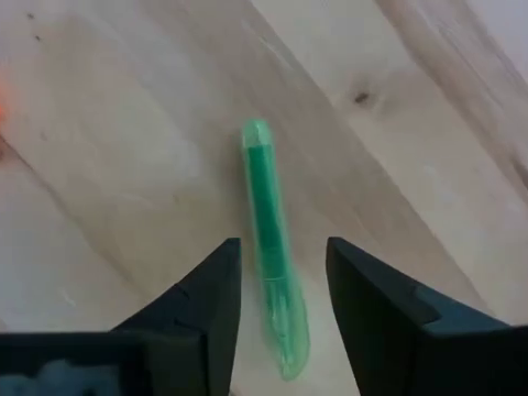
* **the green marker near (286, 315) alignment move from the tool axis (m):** left 0.000, down 0.026
